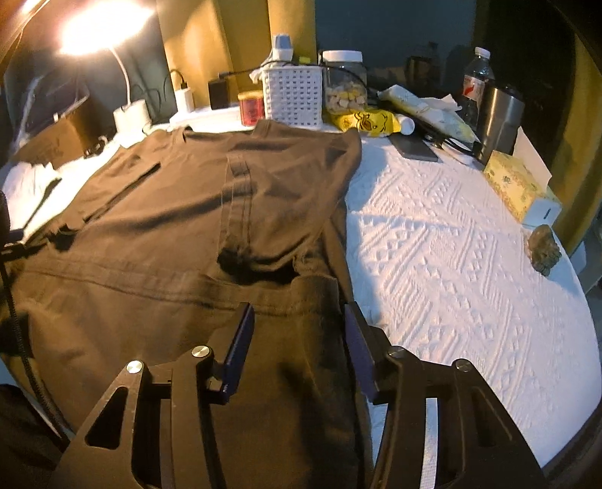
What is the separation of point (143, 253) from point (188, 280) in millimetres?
67

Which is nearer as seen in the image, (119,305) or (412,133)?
(119,305)

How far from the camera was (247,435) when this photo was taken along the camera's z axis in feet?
0.302

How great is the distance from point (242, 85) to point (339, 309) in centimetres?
49.4

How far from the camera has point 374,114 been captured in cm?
32.1

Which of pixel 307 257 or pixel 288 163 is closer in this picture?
pixel 307 257

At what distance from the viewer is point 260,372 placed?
118 mm

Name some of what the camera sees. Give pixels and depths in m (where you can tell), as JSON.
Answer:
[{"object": "jar", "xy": [344, 85], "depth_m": 0.306}, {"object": "white basket", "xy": [292, 96], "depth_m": 0.320}, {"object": "tissue box", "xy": [516, 185]}, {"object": "steel tumbler", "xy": [498, 116]}, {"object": "white textured cover", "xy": [452, 244], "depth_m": 0.189}, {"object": "brown cloth", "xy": [315, 298], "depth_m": 0.117}]

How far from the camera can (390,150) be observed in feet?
1.033

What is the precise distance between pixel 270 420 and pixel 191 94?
0.564 meters

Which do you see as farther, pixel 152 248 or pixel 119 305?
pixel 152 248

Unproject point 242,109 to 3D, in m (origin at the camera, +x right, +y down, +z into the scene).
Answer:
(-0.106, -0.248, 0.368)

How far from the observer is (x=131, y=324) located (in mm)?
131

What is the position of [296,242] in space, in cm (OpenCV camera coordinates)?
(-0.3, -0.1, 17.9)

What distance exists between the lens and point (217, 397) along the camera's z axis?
59 millimetres

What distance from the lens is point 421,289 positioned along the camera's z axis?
0.159 metres

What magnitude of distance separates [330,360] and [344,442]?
0.161 feet

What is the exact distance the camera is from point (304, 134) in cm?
32.0
